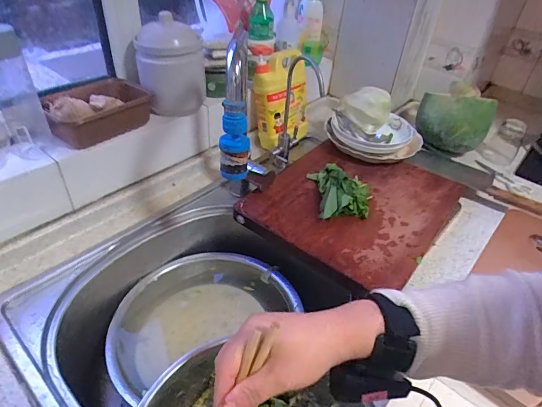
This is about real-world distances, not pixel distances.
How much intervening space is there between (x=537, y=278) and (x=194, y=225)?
0.592 m

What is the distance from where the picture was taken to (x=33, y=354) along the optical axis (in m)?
0.509

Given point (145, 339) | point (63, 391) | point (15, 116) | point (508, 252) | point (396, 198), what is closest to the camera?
point (63, 391)

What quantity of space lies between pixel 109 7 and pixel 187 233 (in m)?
0.437

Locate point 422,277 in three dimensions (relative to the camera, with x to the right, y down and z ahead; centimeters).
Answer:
(27.2, 13.3, 66.9)

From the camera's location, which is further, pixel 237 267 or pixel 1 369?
pixel 237 267

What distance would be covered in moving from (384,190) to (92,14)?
0.654 m

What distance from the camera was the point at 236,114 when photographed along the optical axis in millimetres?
483

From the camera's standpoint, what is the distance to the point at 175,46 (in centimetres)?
68.3

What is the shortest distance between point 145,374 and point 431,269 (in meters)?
0.553

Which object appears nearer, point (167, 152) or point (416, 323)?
point (416, 323)

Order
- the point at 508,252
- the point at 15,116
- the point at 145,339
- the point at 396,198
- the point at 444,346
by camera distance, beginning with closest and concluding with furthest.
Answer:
the point at 444,346, the point at 15,116, the point at 145,339, the point at 396,198, the point at 508,252

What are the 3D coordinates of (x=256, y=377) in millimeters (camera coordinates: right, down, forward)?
(-12, 136, 289)

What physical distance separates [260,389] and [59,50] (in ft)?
2.315

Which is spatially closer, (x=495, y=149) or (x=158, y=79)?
(x=158, y=79)

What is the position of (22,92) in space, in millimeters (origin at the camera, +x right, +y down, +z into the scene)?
(-381, -169, 569)

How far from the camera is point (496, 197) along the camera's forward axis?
821 mm

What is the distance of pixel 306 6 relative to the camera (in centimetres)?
92.9

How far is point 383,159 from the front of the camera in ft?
2.863

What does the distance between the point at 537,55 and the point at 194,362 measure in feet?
4.829

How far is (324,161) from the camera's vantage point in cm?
86.7

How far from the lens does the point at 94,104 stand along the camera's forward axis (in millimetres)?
663

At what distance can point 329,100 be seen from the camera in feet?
3.547
